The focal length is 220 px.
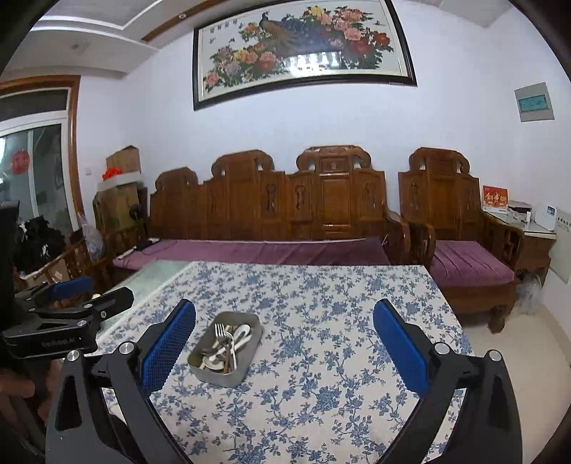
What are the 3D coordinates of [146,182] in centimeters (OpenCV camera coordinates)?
(-146.0, -61.6, 195.1)

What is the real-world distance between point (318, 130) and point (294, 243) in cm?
82.5

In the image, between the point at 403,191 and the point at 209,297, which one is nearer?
the point at 209,297

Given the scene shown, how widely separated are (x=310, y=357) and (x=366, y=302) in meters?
0.27

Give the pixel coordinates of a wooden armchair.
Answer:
(464, 228)

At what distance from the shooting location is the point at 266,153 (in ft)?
5.12

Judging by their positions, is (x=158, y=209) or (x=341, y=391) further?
(x=158, y=209)

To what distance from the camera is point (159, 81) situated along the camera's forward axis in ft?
5.06

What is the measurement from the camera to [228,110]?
1.52 metres

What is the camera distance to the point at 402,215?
4.467ft

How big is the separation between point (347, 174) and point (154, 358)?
1.53m

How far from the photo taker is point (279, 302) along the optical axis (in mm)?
686

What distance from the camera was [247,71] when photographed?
1354 millimetres

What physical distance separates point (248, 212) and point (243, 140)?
1.885ft

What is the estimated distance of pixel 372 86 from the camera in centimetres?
119.4

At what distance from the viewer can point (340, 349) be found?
0.47 meters

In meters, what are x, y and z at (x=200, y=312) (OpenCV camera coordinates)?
(-0.272, 0.233, 0.654)
